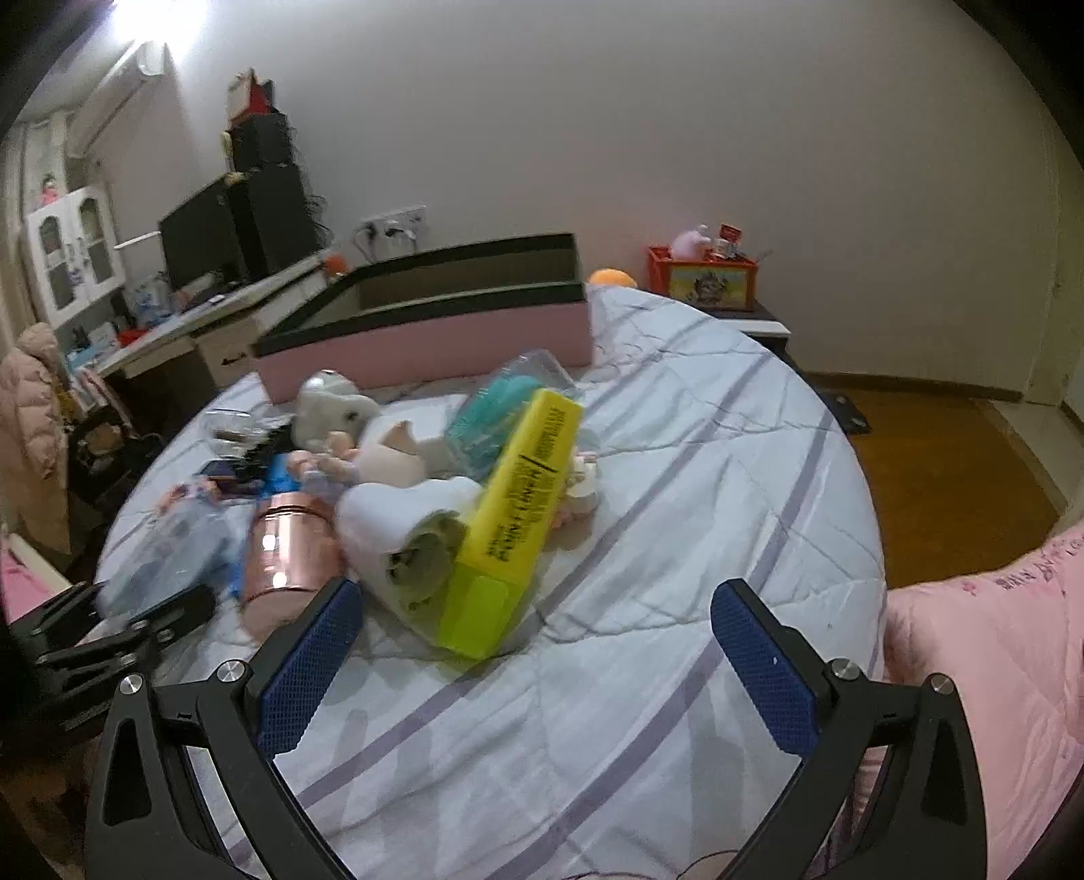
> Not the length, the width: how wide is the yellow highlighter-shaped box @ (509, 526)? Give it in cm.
2.6
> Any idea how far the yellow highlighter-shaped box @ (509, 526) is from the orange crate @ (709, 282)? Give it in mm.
1211
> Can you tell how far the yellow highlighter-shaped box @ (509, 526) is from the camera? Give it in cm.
14.1
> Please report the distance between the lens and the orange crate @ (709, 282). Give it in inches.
42.4
